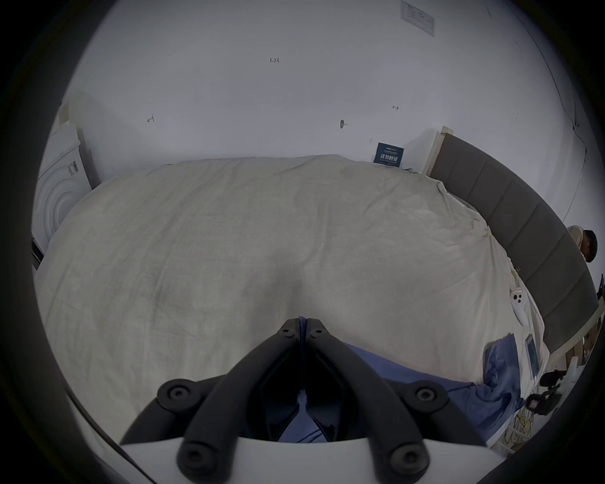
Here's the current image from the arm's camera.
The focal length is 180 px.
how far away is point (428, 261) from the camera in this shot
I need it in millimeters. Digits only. 361
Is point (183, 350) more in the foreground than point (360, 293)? Yes.
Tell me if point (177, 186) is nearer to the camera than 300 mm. No.
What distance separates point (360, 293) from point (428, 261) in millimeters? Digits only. 218
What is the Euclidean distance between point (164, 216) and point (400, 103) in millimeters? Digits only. 1110
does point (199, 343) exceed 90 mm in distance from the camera Yes.
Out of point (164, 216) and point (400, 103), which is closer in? point (164, 216)
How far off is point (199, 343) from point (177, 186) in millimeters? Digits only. 542
